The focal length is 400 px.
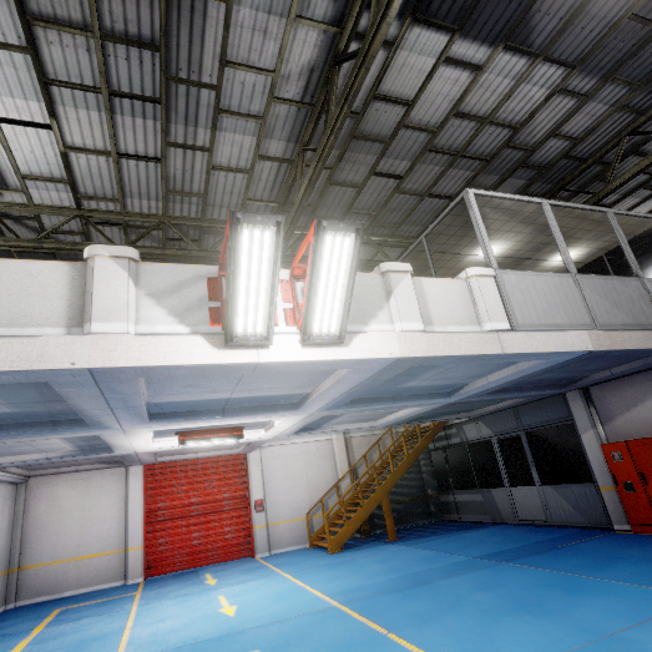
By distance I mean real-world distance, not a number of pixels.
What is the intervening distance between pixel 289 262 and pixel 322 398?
461 cm

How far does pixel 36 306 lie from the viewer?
4425 millimetres

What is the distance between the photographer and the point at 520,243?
33.6 ft

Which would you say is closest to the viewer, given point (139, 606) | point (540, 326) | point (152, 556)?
point (540, 326)

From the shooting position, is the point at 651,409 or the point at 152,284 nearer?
the point at 152,284

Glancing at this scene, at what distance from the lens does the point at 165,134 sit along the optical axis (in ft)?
25.9

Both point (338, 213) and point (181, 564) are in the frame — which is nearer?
point (338, 213)

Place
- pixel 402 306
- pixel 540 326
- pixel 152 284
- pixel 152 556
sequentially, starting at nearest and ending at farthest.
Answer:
pixel 152 284 < pixel 402 306 < pixel 540 326 < pixel 152 556

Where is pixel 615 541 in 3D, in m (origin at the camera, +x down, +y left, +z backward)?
(5.15, -6.85, -9.63)

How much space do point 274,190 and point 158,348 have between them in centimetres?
650

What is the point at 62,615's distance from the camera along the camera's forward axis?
9.68 metres

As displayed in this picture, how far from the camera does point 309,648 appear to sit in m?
5.71

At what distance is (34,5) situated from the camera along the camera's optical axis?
570 centimetres

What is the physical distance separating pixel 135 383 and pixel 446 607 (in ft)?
20.6

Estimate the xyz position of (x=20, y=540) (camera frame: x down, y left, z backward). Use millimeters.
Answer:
(6908, 9844, -12106)

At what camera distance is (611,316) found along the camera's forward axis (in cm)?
798

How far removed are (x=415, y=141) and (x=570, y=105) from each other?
11.0 feet

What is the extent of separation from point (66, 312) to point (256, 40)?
5354mm

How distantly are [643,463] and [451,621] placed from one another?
7185mm

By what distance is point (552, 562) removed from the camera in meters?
8.53

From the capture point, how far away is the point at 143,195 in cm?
937

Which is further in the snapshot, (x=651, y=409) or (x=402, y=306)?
(x=651, y=409)

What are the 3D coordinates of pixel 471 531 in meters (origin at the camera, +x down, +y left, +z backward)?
(7.07, -4.96, -13.63)
